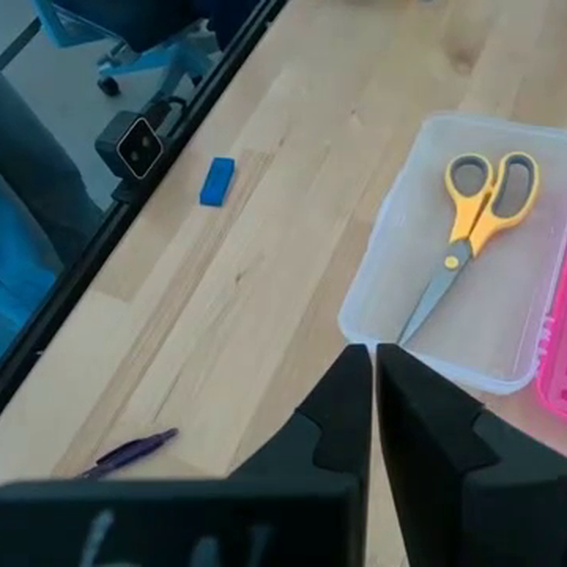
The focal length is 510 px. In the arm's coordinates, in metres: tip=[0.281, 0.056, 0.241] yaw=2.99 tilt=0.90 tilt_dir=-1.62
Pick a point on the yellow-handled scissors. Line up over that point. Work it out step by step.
Yellow-handled scissors: pixel (471, 213)
Where the gripper would land: (396, 509)
Gap right in the image ≈ 0.073 m
Gap up in the image ≈ 0.215 m
Image right, in the arm's axes = (cos(yaw), sin(yaw)) = (cos(2.99), sin(2.99)) = (-0.989, 0.151)
Image up, in the arm's axes = (-sin(yaw), cos(yaw)) = (-0.151, -0.989)
Move = gap right · image right + gap up · image up = 0.073 · (-0.989, 0.151) + 0.215 · (-0.151, -0.989) = (-0.105, -0.202) m
Target = tip + move = (0.281, 0.056) + (-0.105, -0.202) = (0.176, -0.146) m
Length of the move = √((-0.105)² + (-0.202)²) = 0.228 m
Lined up already (within 0.02 m)? 0.228 ≥ 0.02, so no
